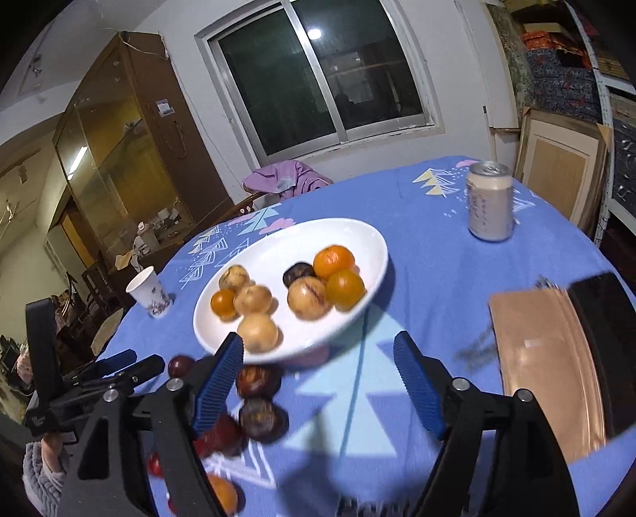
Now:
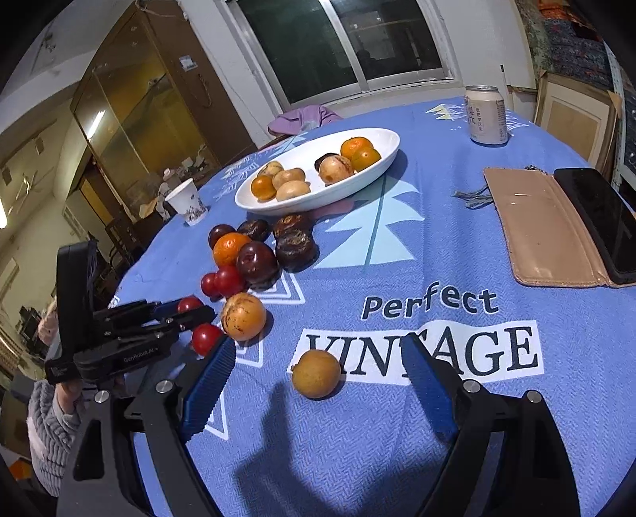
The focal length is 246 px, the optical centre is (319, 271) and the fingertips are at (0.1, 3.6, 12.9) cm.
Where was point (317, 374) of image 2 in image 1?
out of view
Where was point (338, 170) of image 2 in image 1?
[310, 304]
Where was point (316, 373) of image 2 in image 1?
out of view
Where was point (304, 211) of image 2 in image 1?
[269, 364]
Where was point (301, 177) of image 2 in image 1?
[267, 301]
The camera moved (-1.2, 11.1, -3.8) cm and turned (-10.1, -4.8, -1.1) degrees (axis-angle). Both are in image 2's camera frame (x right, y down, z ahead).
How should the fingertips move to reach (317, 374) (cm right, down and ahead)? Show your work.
Same point in image 1: out of view, so can't triangulate
Depth by eye ≈ 12.3 cm
Right of the camera ≈ -0.1 cm
Down from the camera ≈ 5.5 cm
Offset = (right, down, depth) - fingertips = (-0.1, 5.5, 12.3) - (0.1, 3.6, 12.9) = (-0.2, 1.9, -0.6) cm
Between the fingers? maybe
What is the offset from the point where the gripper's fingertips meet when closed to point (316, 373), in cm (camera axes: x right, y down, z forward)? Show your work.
Same point in image 1: out of view, so can't triangulate
Depth by eye ≈ 12.3 cm
Right of the camera ≈ -0.2 cm
Down from the camera ≈ 5.4 cm
Offset = (right, down, depth) - fingertips = (-0.2, 5.4, 12.3) - (0.1, 3.6, 12.9) = (-0.3, 1.8, -0.6) cm
Between the fingers? maybe
